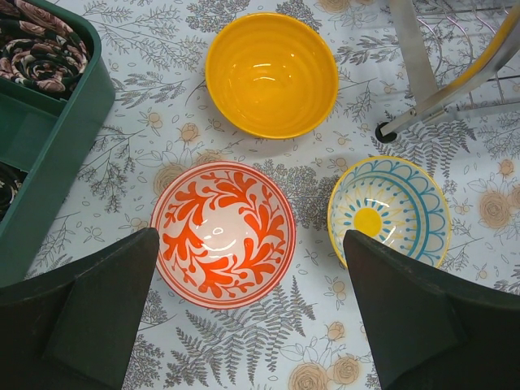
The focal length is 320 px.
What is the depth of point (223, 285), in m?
0.268
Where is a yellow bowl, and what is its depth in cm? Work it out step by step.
Pixel: (271, 71)
Opposite edges: (205, 75), (337, 75)
Span in pixels = 337 - 205 = 132 px
Real span ≈ 12.6 cm
Distance = focal length · real span / span in pixels = 320 · 12.6 / 132 = 30.5 cm
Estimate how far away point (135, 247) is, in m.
0.122
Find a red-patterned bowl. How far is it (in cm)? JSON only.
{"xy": [223, 219], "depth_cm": 29.3}
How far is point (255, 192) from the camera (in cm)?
27.9
